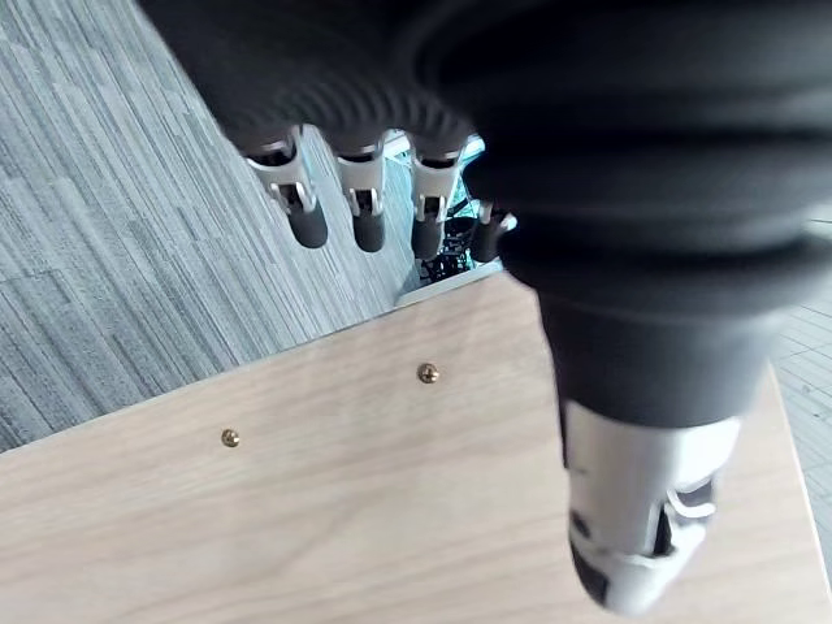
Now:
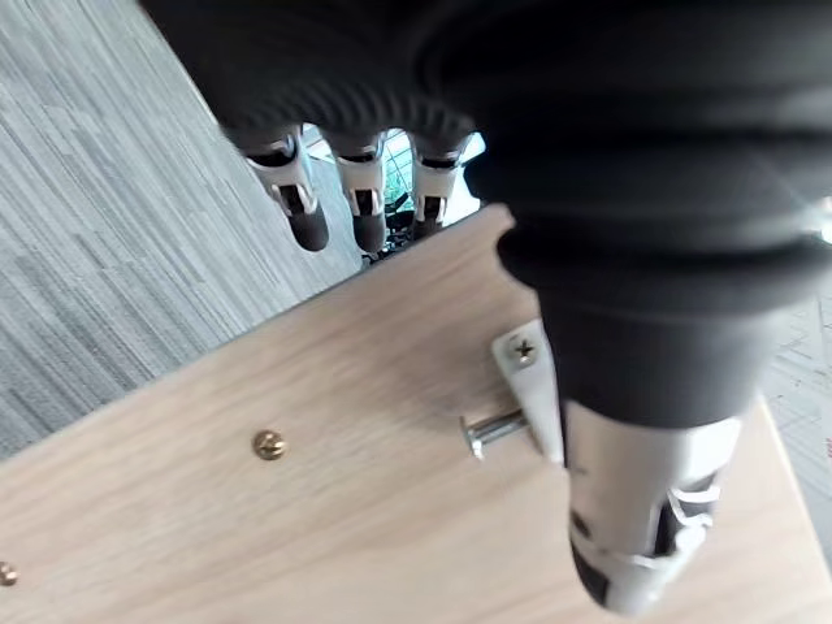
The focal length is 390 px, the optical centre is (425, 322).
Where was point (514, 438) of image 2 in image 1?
hidden
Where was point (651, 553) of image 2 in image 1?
on the gripper
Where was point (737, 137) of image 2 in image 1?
on the gripper
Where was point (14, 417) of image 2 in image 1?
[113, 359]
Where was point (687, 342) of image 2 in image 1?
on the gripper
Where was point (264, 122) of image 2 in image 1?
on the gripper
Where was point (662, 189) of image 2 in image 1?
on the gripper
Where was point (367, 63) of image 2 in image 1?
on the gripper
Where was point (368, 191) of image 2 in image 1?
on the gripper
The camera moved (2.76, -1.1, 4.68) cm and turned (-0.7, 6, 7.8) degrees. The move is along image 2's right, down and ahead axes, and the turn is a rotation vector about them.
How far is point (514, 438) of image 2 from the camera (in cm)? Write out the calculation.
Same point in image 1: hidden, so can't triangulate
Depth by eye ~ 10.9 cm
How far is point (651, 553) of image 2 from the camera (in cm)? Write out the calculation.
Same point in image 1: it moves with the camera, so can't triangulate
Depth by eye ~ 6.4 cm
